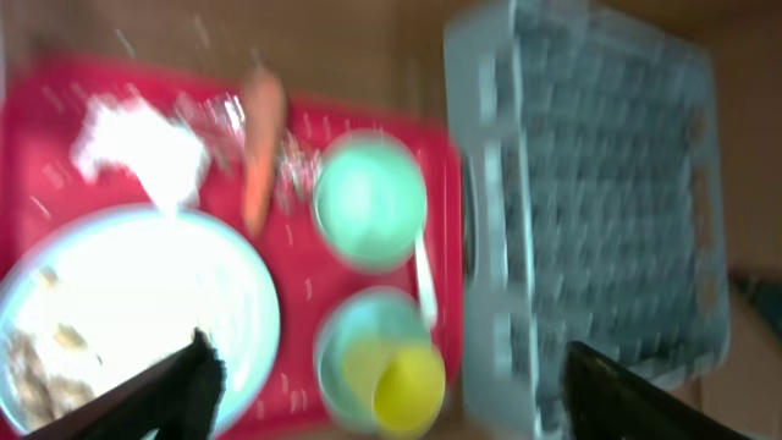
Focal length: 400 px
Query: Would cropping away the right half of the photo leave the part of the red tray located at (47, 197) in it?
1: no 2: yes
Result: 2
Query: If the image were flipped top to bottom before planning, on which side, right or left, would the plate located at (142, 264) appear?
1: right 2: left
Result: 2
